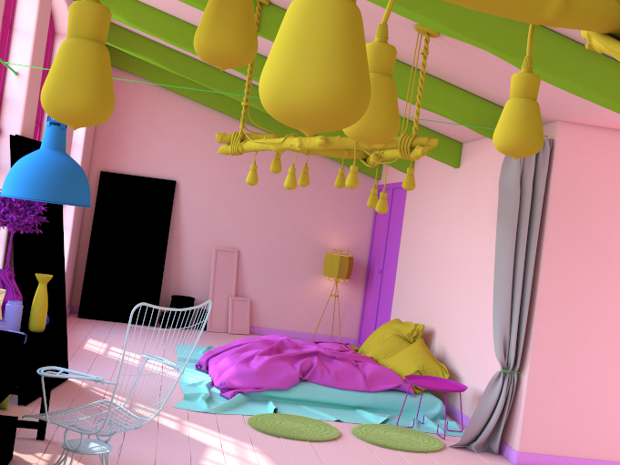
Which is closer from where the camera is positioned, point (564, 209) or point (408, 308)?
point (564, 209)

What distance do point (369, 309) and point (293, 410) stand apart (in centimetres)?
489

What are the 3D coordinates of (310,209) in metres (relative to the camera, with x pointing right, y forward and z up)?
(0.01, 12.70, 0.36)

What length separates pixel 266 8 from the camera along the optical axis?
6.82m

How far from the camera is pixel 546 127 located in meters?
7.15

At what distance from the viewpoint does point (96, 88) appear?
108 centimetres

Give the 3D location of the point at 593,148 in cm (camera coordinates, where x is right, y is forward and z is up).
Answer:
(241, 698, 72)

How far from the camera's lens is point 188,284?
1242 centimetres

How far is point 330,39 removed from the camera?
0.69 m

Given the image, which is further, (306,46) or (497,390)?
(497,390)

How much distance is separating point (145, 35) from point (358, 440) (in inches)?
236

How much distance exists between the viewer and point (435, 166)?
398 inches

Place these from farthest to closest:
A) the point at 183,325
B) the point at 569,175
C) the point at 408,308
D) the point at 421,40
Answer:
the point at 183,325 → the point at 408,308 → the point at 569,175 → the point at 421,40

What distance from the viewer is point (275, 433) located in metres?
6.73

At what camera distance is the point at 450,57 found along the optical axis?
21.0 feet

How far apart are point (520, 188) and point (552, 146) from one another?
17.6 inches

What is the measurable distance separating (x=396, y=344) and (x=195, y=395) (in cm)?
261

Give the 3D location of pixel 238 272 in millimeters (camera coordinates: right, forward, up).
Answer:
(-1120, 12537, -621)

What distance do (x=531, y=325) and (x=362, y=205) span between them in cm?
607

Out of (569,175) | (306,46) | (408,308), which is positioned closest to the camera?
(306,46)

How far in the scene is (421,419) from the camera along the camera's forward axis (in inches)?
320

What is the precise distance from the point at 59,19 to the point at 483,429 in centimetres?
598
